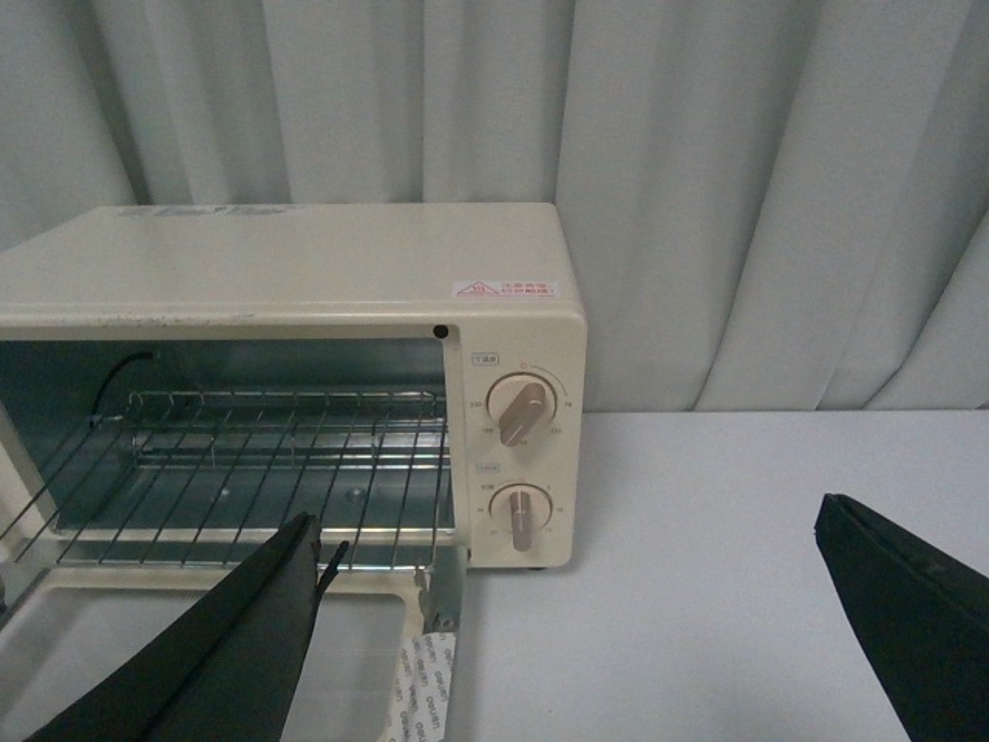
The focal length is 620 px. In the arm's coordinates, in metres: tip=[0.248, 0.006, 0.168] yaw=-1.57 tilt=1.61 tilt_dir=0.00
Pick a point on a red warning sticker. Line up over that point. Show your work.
Red warning sticker: pixel (465, 289)
Going straight down, the gripper lands: below the image
Error right in the image ≈ -0.024 m
Error up in the image ≈ 0.227 m
Image right, in the arm's axes = (cos(yaw), sin(yaw)) = (cos(-1.57), sin(-1.57)) = (0.001, -1.000)
Image up, in the arm's axes = (-sin(yaw), cos(yaw)) = (1.000, 0.001)
Move = error right · image right + error up · image up = -0.024 · (0.001, -1.000) + 0.227 · (1.000, 0.001) = (0.227, 0.024) m
Goal = tip + move = (0.248, 0.006) + (0.227, 0.024) = (0.475, 0.030) m
Length of the move = √(0.227² + 0.024²) = 0.228 m
Lined up already (within 0.02 m)? 0.228 ≥ 0.02, so no
